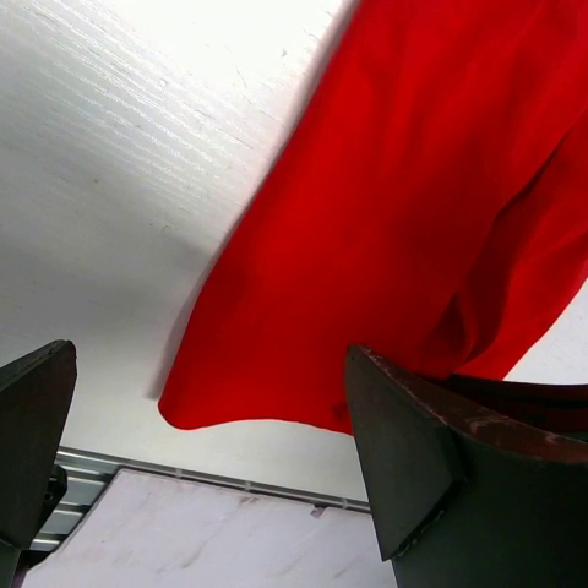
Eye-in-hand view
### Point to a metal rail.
(211,478)

